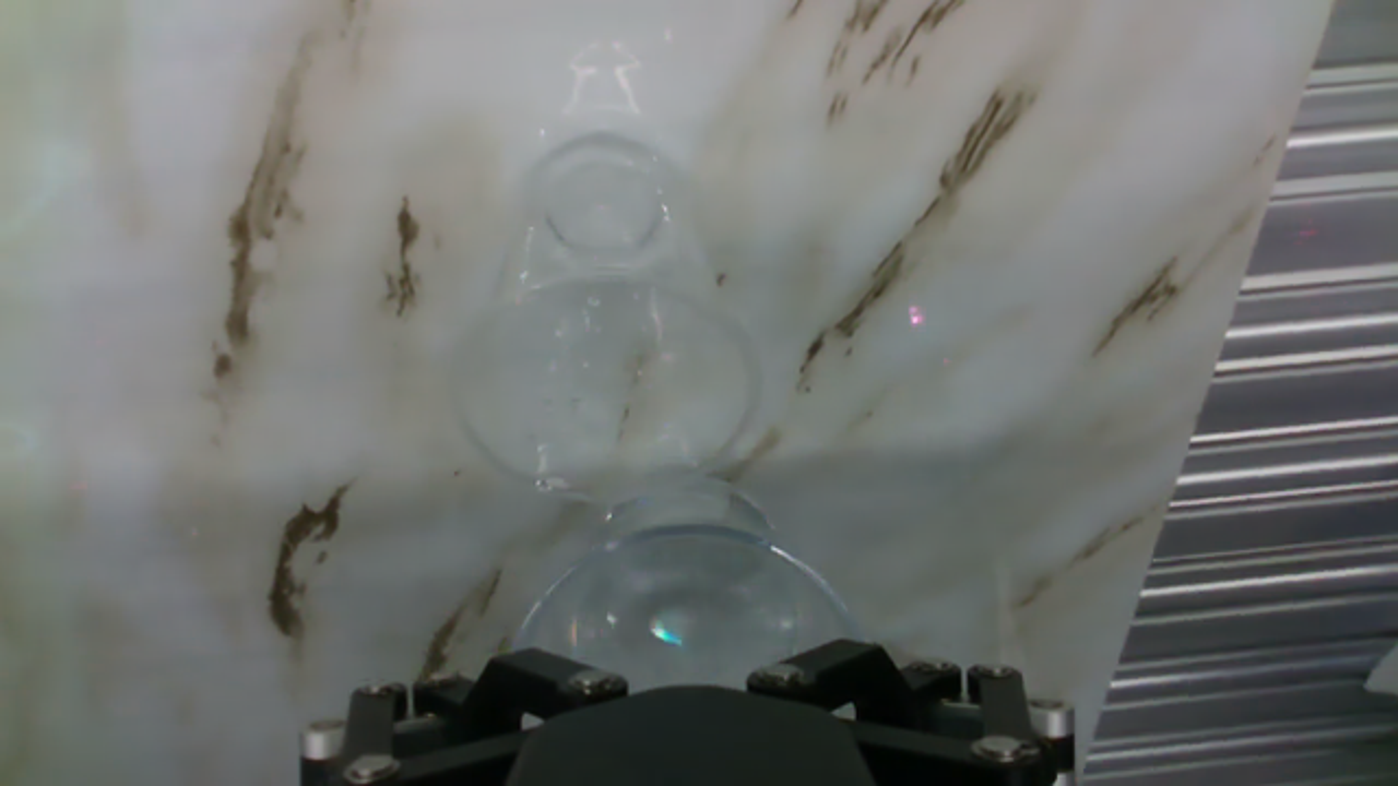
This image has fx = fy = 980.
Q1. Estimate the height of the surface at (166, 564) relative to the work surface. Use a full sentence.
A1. The surface at (166, 564) is 0.0 cm above the work surface.

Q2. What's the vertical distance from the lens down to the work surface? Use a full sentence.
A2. The lens's height over the work surface is 27.2 cm.

